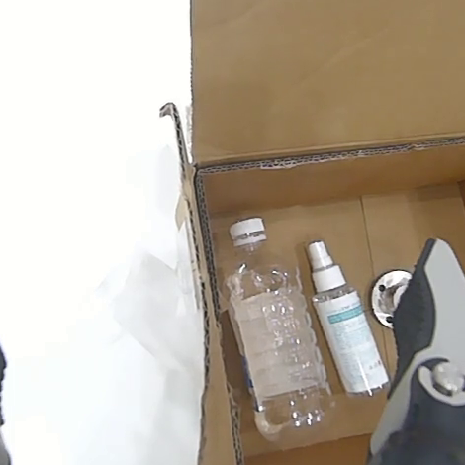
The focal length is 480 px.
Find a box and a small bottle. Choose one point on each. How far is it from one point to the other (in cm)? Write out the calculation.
Box: at (378, 101), depth: about 28.2 cm
Small bottle: at (351, 344), depth: about 40.9 cm
Offset across the image: about 18.2 cm
Depth offset = 40.9 - 28.2 = 12.7 cm
Total distance = sqrt(offset across the image^2 + depth offset^2) = sqrt(18.2^2 + 12.7^2) = 22.2 cm
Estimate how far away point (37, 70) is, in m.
0.461
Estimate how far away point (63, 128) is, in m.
0.455
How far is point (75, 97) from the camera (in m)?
0.460
